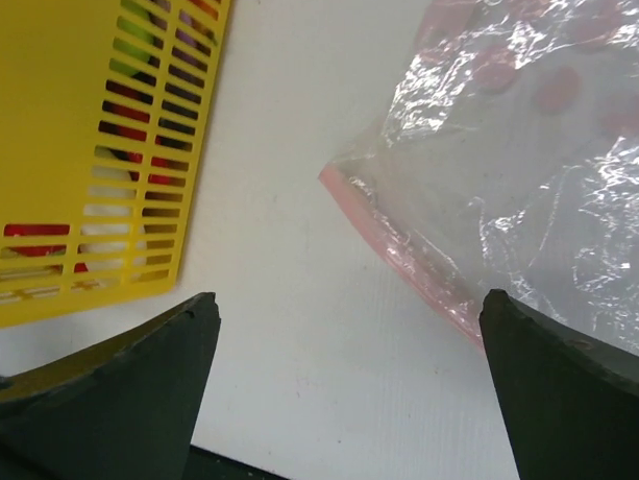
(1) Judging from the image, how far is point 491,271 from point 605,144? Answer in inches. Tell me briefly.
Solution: Around 3.9 inches.
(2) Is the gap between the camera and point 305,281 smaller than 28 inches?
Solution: yes
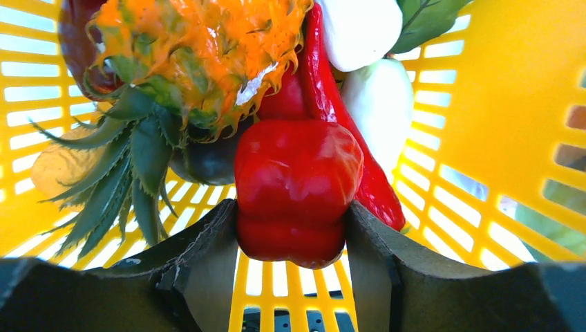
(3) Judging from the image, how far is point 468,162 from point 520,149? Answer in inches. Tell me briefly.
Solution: Around 1.3 inches.
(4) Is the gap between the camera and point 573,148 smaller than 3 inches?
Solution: no
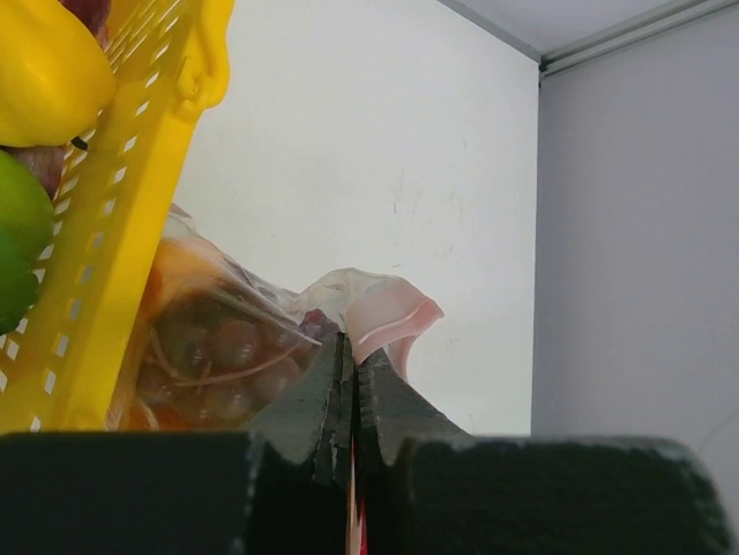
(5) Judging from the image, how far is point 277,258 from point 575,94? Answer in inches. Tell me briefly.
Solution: Around 23.2 inches.
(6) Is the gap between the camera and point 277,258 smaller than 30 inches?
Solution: yes
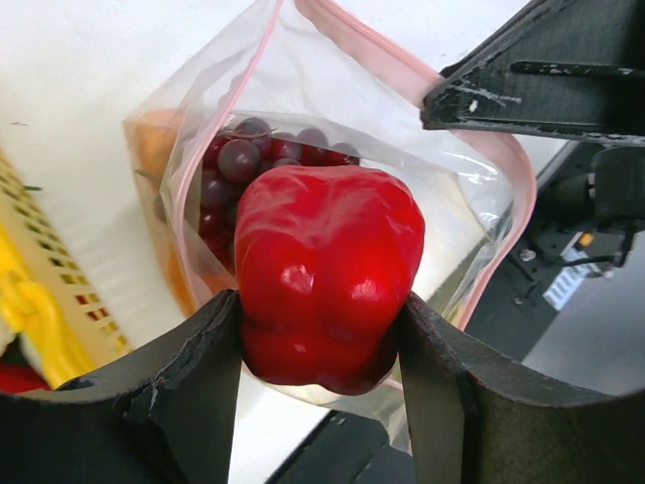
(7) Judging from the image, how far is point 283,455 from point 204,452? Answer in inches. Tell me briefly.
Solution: Around 15.3 inches.
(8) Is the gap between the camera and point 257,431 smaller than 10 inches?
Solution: no
